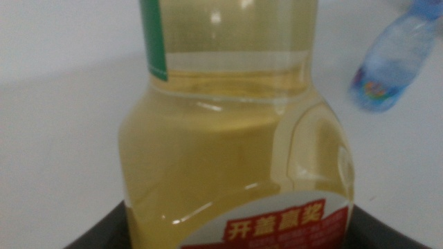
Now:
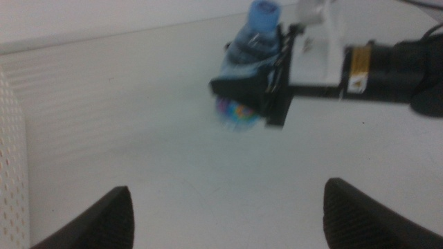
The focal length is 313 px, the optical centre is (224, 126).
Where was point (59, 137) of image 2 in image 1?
out of view
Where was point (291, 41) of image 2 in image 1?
moved
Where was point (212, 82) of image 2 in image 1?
moved
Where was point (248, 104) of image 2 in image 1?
moved
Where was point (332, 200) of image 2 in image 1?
on the gripper
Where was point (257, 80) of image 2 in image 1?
moved
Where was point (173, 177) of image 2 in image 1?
out of view
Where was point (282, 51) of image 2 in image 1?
moved
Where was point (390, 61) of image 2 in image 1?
moved
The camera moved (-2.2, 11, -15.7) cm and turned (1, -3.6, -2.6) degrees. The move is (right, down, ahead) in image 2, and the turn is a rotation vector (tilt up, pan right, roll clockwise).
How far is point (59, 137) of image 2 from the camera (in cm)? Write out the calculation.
In image 1: out of view, so can't triangulate
Depth ≈ 44.5 cm
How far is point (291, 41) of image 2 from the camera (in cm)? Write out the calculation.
In image 1: it moved, so can't triangulate
Depth ≈ 29.7 cm
